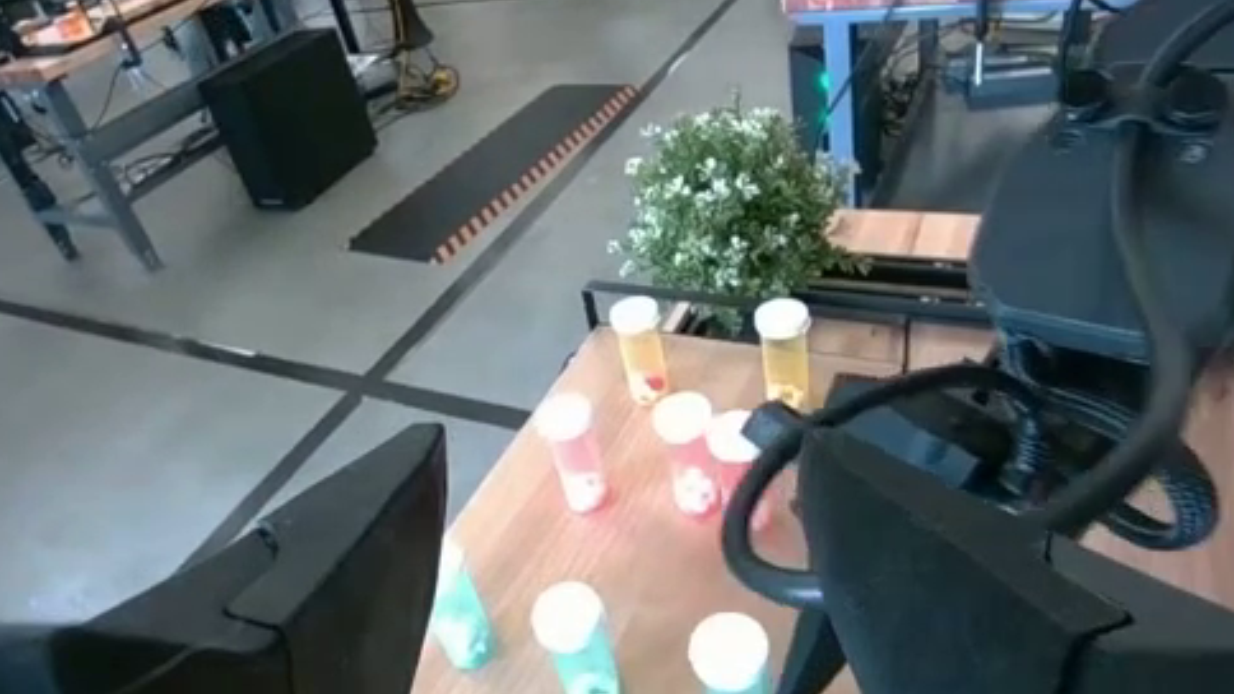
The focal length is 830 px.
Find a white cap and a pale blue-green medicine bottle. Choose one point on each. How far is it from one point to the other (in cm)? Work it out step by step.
White cap: pixel (730, 639), depth ≈ 28.8 cm
Pale blue-green medicine bottle: pixel (567, 613), depth ≈ 31.5 cm
Gap across the image ≈ 5.7 cm
Depth gap = 31.5 - 28.8 = 2.7 cm
Total distance = √(gap across the image² + depth gap²) = √(5.7² + 2.7²) = 6.3 cm
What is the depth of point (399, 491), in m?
0.084
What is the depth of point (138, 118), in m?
3.287
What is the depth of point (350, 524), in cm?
7.5
